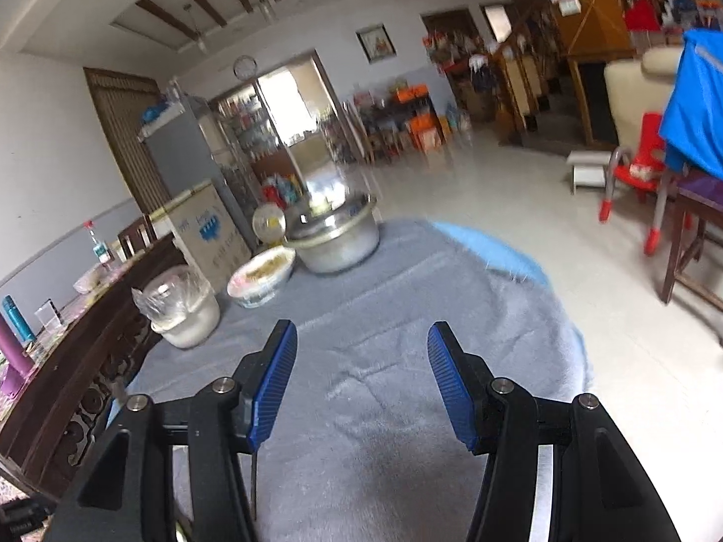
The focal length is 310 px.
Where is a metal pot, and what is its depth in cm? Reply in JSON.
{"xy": [333, 239], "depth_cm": 58.1}
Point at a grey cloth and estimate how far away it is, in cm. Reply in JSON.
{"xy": [363, 457], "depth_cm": 25.9}
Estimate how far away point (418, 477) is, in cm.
21.9
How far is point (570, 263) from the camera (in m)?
1.15
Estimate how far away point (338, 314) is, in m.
0.51
